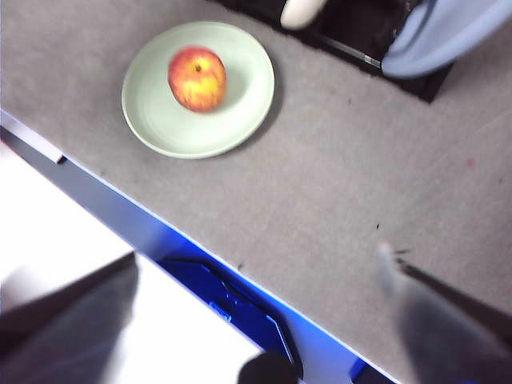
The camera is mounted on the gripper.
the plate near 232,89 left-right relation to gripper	Left.
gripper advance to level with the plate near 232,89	0.386m.
